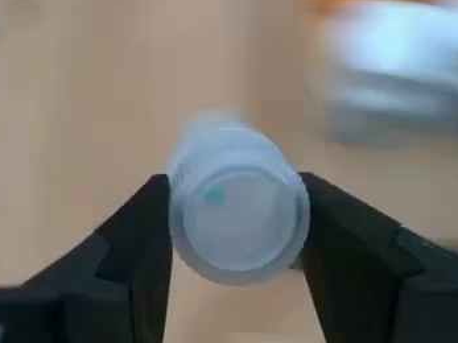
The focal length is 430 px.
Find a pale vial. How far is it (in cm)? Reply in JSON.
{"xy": [232, 214], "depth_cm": 9.6}
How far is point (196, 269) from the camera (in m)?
0.100
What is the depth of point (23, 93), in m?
0.464
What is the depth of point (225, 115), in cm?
42.8
